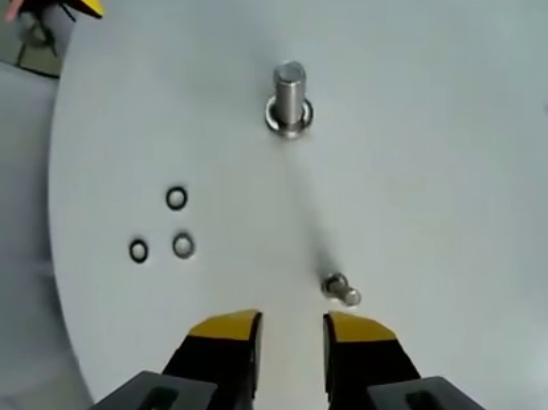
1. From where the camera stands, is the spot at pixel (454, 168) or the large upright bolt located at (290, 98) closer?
The large upright bolt located at (290, 98).
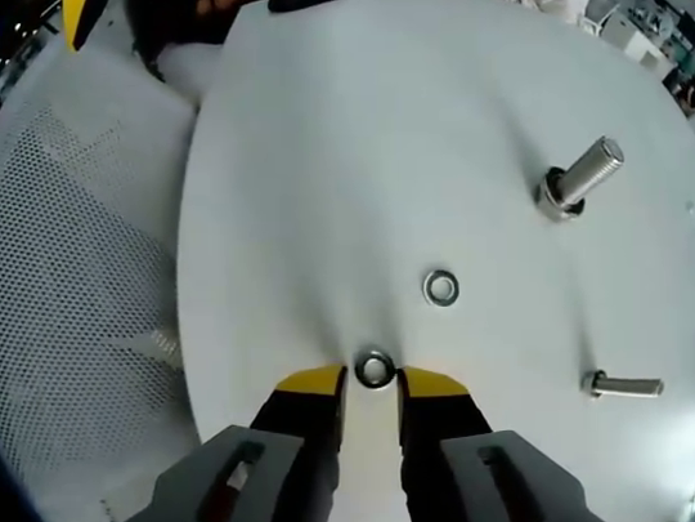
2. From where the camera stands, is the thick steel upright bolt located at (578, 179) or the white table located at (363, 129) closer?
The thick steel upright bolt.
